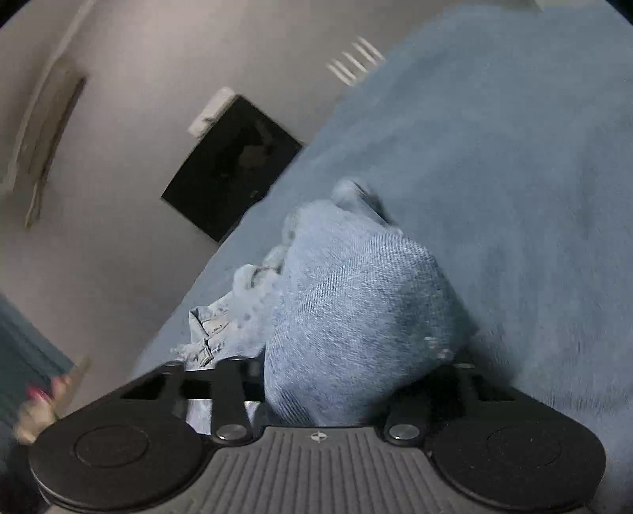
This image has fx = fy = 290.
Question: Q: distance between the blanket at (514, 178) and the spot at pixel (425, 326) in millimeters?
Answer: 130 millimetres

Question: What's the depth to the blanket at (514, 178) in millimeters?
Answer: 143 millimetres

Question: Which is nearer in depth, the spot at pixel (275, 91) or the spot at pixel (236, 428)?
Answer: the spot at pixel (236, 428)

